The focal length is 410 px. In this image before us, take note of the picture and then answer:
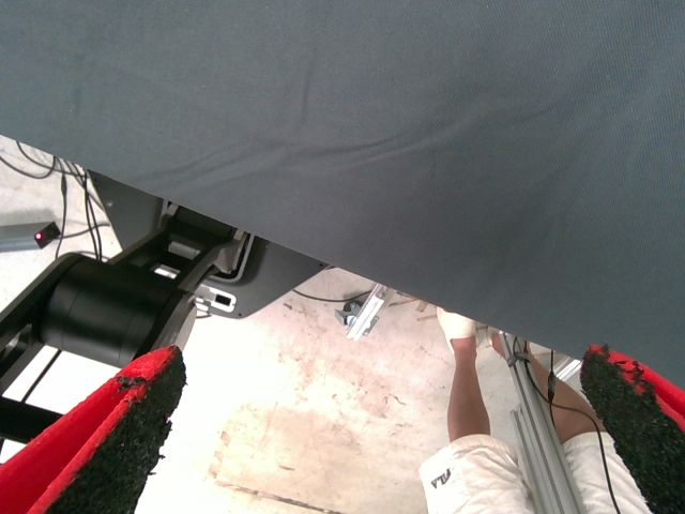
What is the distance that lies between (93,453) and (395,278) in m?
0.228

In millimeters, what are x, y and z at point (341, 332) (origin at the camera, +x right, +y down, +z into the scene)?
(-24, 287, 1459)

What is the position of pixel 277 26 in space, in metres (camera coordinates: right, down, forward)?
(-0.036, -0.114, 0.206)

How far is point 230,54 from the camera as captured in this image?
0.214 metres

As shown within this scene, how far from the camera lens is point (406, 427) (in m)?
1.711

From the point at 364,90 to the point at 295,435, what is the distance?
179.4cm

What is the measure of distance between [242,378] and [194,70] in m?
1.542

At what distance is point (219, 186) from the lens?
252 millimetres

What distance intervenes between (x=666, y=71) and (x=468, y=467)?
2.956 ft

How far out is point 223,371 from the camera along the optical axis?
1.585 m

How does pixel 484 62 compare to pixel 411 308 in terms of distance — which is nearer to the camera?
pixel 484 62

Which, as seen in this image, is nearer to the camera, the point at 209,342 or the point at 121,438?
the point at 121,438

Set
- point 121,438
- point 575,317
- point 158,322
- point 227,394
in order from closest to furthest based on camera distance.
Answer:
point 121,438, point 575,317, point 158,322, point 227,394

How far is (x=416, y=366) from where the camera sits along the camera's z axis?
152.9 centimetres

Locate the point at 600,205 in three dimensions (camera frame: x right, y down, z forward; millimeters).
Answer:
(150, -28, 242)

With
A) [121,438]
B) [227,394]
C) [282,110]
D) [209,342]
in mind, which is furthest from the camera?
[227,394]

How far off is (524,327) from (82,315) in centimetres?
49.0

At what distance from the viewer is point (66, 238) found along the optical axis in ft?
4.257

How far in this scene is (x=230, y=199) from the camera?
0.842 ft

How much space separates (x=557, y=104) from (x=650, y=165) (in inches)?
2.60

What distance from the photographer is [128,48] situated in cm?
21.5

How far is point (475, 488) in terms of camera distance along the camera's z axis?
85.9cm

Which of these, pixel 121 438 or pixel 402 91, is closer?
pixel 121 438
